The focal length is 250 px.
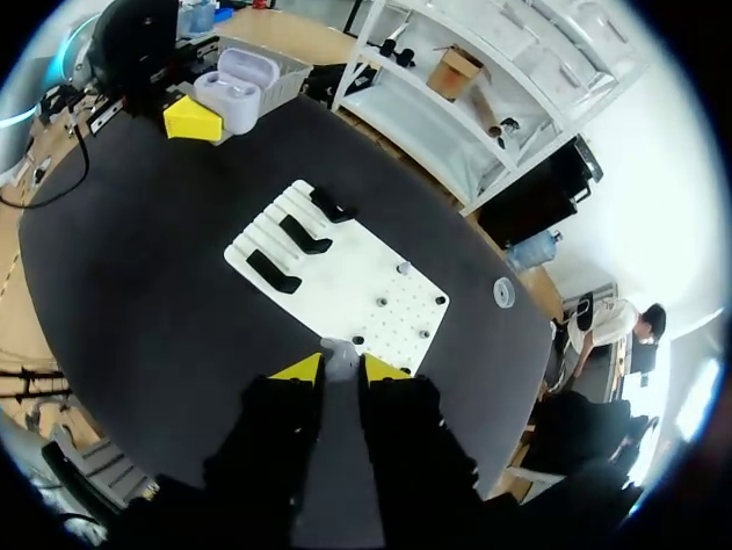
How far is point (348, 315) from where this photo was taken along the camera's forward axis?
0.31m

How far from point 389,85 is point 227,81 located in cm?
203.2

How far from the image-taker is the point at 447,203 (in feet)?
1.49

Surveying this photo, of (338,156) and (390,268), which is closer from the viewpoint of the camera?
(390,268)

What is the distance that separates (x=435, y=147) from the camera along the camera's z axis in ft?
4.88

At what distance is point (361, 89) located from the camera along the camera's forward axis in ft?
4.68

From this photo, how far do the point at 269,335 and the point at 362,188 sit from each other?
264 millimetres

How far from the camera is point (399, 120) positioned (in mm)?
1450

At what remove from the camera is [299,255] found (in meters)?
0.30

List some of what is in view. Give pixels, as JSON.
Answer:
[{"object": "small pale earbud", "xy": [338, 349]}]

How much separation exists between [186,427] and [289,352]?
0.17 meters

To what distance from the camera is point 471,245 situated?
0.45 metres

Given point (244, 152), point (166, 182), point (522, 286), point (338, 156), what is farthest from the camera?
point (522, 286)

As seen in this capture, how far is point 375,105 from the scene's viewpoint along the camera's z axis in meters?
1.42

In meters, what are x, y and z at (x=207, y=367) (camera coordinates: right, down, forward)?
(-0.182, 0.109, 0.227)

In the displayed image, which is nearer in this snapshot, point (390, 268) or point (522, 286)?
point (390, 268)

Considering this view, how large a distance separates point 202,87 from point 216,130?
0.106ft

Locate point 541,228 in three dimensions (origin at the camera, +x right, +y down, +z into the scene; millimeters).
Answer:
(1166, -298, 1300)
